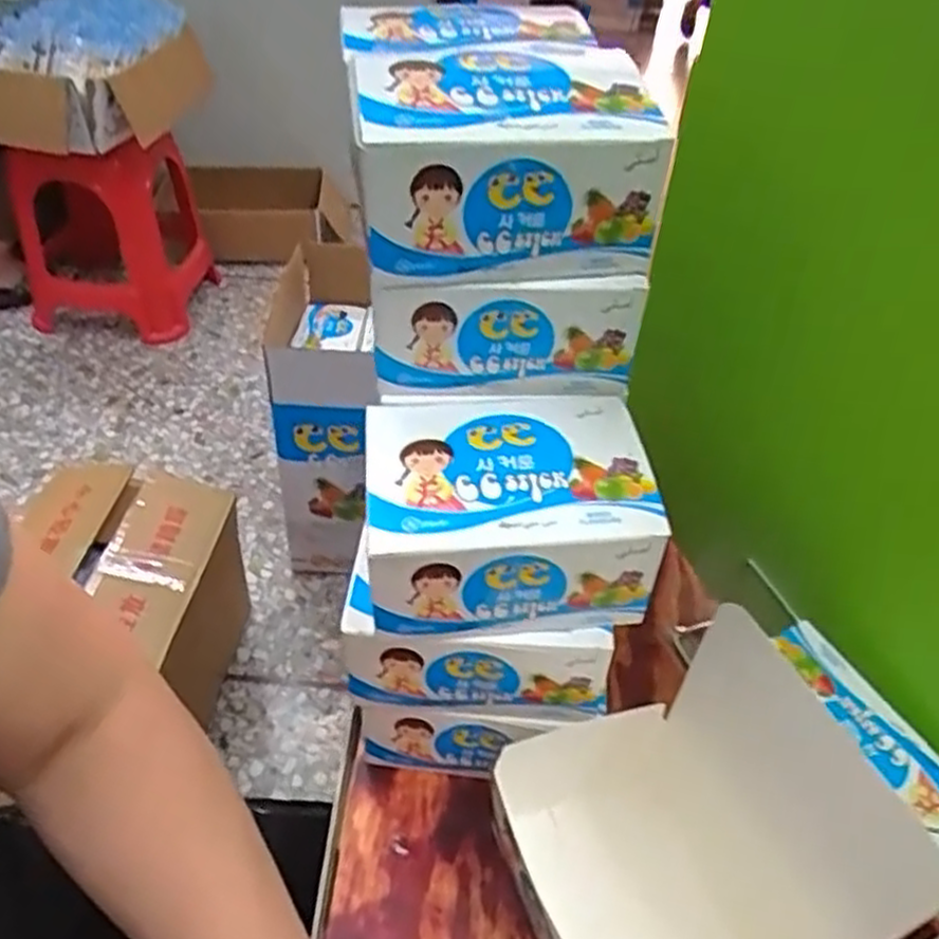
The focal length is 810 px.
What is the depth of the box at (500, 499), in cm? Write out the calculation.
Edges: (365, 513), (667, 515)
True span ≈ 16.0 cm
Apparent span = √((667 - 365)² + (515 - 513)²) = 302 px
Distance from the camera = focal length × true span / apparent span = 810 × 16.0 / 302 = 42.9 cm
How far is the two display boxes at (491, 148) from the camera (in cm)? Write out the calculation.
Edges: (352, 148), (673, 148)
True span ≈ 17.7 cm
Apparent span = 673 - 352 = 321 px
Distance from the camera = focal length × true span / apparent span = 810 × 17.7 / 321 = 44.7 cm
